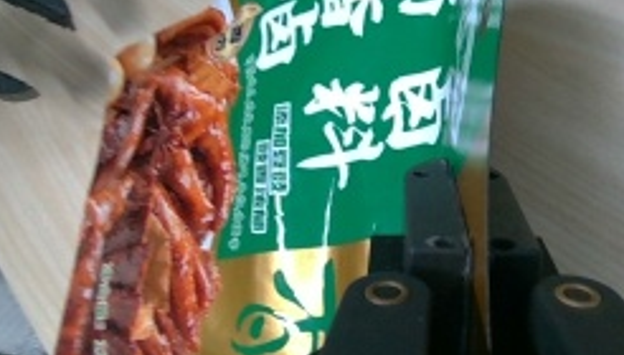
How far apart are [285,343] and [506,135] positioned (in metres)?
0.08

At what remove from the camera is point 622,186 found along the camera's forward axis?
12.8 centimetres

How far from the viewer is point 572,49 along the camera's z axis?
14.6cm

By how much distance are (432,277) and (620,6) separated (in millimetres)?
113

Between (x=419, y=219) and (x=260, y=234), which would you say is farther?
(x=260, y=234)

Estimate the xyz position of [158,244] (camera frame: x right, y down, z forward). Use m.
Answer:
(-0.050, 0.022, 0.193)

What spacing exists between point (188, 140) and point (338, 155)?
0.215 ft

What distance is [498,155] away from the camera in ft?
0.49

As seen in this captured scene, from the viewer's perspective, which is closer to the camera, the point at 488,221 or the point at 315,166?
the point at 488,221

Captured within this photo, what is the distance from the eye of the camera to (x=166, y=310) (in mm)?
184

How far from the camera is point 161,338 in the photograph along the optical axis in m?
0.18

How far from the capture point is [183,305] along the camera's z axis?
18.0 cm

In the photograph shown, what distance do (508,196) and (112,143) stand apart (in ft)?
0.58

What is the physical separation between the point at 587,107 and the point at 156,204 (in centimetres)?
14.3

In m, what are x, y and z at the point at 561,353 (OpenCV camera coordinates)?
(0.027, 0.019, 0.058)

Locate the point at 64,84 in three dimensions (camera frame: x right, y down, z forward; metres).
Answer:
(-0.116, -0.045, 0.283)

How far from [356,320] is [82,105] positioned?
0.772ft

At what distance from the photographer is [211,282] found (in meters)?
0.17

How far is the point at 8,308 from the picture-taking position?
342mm

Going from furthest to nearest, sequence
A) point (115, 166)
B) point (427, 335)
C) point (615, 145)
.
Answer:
point (115, 166)
point (615, 145)
point (427, 335)

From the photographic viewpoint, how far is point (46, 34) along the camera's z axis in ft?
1.01

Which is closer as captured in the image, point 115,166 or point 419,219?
point 419,219

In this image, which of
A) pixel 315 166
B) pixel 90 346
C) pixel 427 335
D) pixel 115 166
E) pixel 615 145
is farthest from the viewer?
pixel 115 166
